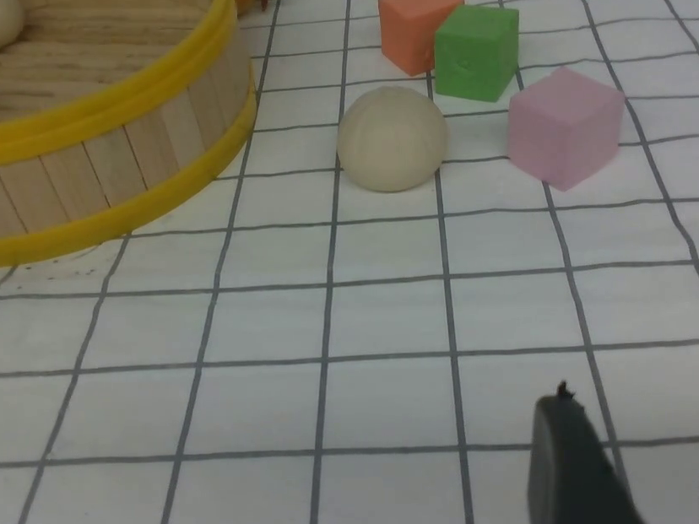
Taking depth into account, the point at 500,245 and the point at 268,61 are 21 cm apart.
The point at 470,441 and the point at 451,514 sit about 3 cm from each other.
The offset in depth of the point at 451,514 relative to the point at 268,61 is -23 cm.
